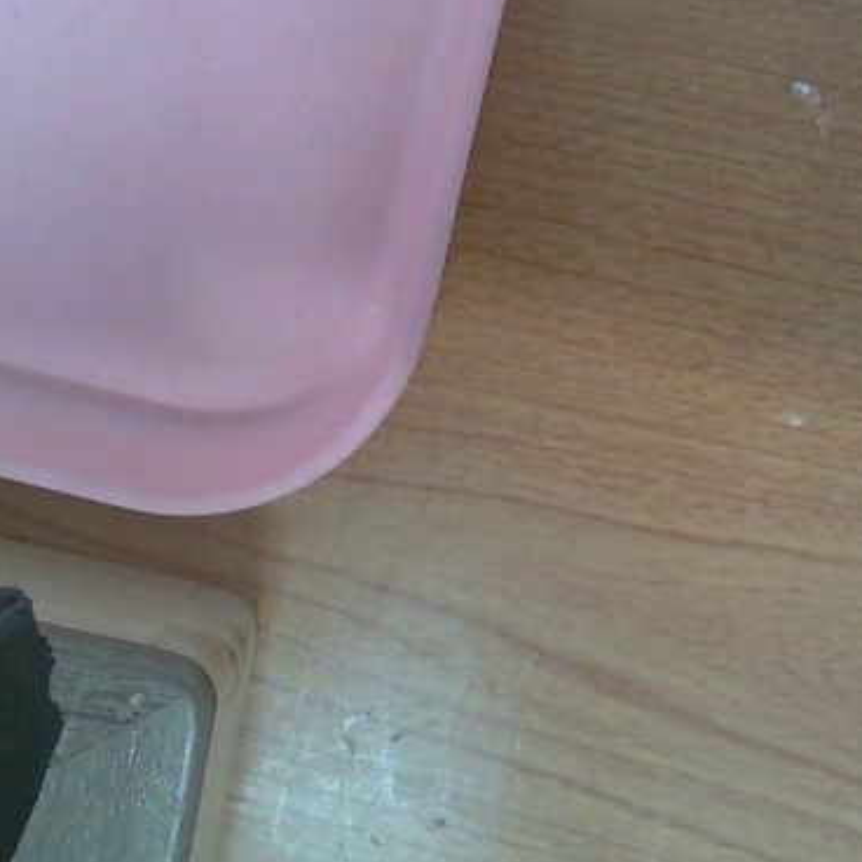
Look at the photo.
Please state the horizontal and vertical adjustment that aligns the gripper's axis with the pink tray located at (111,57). In inches, please. Format: JSON Use signs: + is right and down. Answer: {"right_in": -2.2, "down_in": -2.0}
How far ahead along the tool axis is the pink tray from the TCP, in inches? Format: JSON Answer: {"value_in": 2.4}
